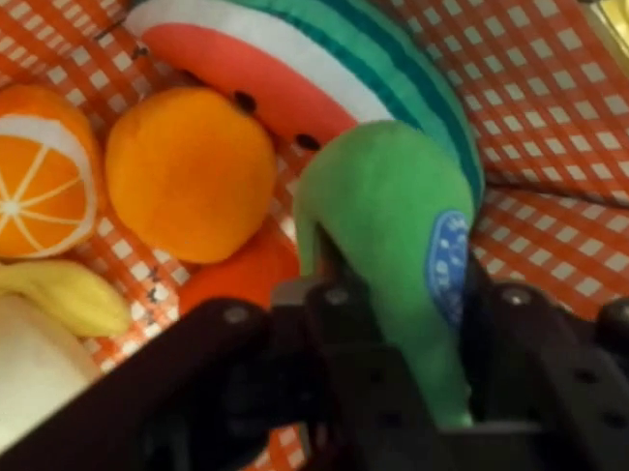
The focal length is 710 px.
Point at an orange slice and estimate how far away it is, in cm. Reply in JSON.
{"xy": [10, 190], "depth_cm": 20.9}
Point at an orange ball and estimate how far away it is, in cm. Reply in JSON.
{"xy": [190, 175], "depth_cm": 21.1}
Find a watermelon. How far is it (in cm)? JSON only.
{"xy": [295, 38], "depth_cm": 19.7}
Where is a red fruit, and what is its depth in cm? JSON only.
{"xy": [248, 276], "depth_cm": 22.4}
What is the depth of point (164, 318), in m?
0.26
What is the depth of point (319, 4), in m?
0.20
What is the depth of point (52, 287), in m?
0.23
